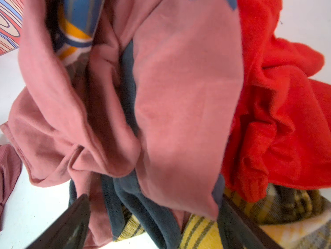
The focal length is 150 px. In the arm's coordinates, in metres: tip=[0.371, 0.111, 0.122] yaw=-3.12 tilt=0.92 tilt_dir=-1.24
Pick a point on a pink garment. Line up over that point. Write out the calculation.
Pink garment: at (187, 88)
Spot straight below the gripper: (151, 200)
Offset right in the image ~ 0.033 m
Offset up in the image ~ 0.052 m
Image right, in the arm's axes = (cos(yaw), sin(yaw)) = (cos(-3.12), sin(-3.12)) = (-1.000, -0.022)
Image up, in the arm's axes = (-sin(yaw), cos(yaw)) = (0.022, -1.000)
Move = offset right * image right + offset up * image up = 0.033 * (-1.000, -0.022) + 0.052 * (0.022, -1.000) = (-0.032, -0.053) m
Target = tip + move = (0.371, 0.111) + (-0.032, -0.053) = (0.339, 0.058) m
Distance to move = sqrt((-0.032)**2 + (-0.053)**2) = 0.062 m
Already lined up (within 0.02 m)? 0.062 >= 0.02, so no
